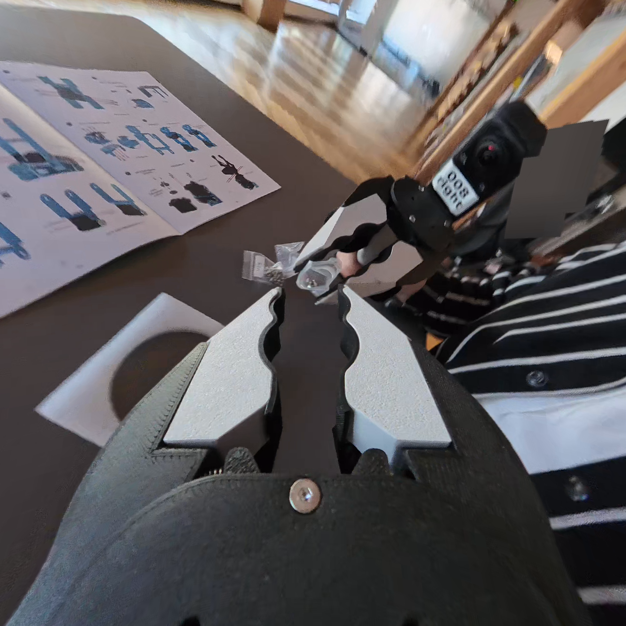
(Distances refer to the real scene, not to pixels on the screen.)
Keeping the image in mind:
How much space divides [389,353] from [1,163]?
0.36 m

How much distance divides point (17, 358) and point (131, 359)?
0.07 m

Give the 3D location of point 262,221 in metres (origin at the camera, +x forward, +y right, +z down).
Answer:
(0.372, -0.071, -0.129)

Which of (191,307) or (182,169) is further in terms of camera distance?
(182,169)

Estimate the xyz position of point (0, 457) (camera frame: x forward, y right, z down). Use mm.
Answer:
(154, -184, 85)

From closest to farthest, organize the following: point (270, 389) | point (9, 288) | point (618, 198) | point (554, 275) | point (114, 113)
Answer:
1. point (270, 389)
2. point (9, 288)
3. point (554, 275)
4. point (114, 113)
5. point (618, 198)

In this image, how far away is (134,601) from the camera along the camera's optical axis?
39 millimetres

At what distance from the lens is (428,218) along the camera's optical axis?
0.756ft

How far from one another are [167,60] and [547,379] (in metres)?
0.75

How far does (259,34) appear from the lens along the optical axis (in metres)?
4.29

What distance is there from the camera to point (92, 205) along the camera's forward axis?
0.822 ft

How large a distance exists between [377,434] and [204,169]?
0.42 meters

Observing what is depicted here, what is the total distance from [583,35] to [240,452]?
8248 millimetres

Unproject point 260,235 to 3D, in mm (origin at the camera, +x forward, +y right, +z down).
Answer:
(356, -71, -105)

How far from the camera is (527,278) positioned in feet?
1.12

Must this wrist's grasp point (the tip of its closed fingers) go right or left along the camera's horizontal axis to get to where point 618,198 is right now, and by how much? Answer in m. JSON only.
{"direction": "right", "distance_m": 4.282}

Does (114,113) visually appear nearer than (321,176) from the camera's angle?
Yes

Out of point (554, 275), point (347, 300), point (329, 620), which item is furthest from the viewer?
point (554, 275)

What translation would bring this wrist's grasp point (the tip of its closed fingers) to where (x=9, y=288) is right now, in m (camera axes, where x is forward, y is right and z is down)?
(0.044, -0.226, -0.004)

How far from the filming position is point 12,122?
25.4 cm

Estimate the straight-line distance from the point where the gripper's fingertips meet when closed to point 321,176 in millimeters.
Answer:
457

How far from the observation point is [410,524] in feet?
0.15

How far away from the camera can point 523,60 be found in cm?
300.9

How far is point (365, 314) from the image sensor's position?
10.9cm

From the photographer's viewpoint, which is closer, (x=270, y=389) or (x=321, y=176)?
(x=270, y=389)

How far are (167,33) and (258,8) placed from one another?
262.4cm

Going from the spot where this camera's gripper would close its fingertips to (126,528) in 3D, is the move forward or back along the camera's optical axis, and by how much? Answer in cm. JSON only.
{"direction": "back", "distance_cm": 10.6}
